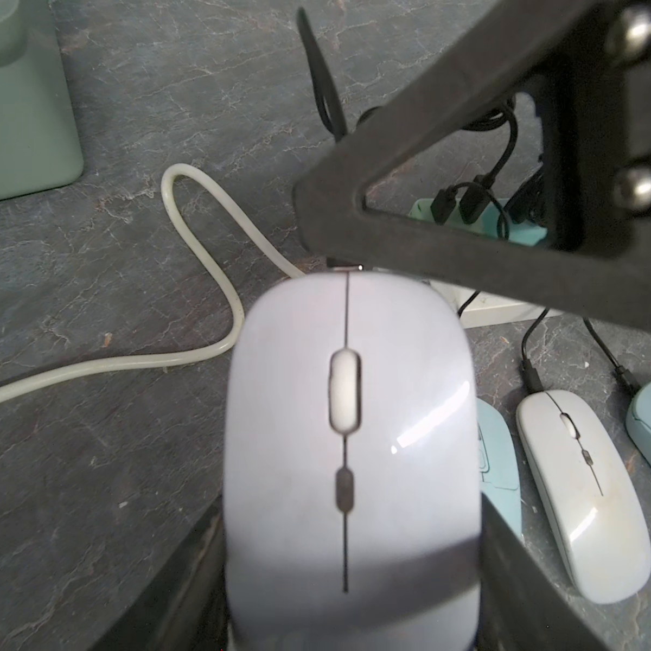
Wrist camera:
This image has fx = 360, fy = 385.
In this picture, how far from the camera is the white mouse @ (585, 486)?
20.9 cm
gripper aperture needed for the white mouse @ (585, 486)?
5.5 cm
